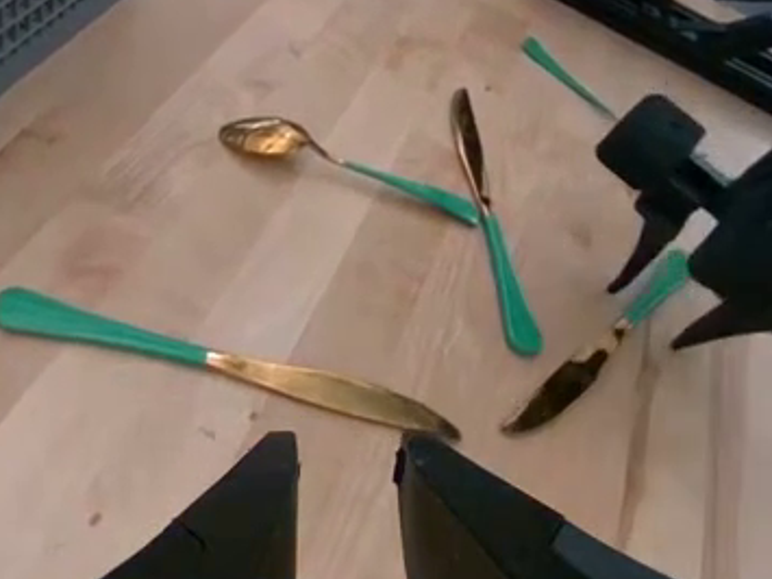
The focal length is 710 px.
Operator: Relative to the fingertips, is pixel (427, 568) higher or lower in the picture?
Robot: lower
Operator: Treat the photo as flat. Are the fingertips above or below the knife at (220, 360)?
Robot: below
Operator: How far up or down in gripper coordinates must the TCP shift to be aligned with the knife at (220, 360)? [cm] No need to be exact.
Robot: down 6 centimetres
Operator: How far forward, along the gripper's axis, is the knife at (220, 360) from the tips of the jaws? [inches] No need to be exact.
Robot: about 8 inches
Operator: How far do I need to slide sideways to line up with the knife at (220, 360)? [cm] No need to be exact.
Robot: left 4 centimetres
